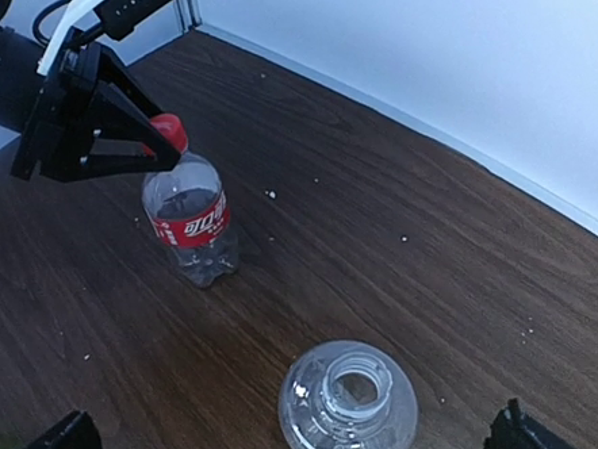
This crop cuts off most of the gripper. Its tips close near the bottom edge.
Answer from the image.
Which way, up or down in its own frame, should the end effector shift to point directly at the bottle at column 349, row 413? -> down
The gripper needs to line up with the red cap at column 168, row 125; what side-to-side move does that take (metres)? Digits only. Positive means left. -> 0.081
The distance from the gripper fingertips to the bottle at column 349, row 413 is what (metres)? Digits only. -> 0.090
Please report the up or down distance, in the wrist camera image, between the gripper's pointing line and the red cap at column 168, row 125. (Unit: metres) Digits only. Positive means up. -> 0.015
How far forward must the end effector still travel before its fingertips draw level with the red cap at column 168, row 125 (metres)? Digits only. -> 0.225
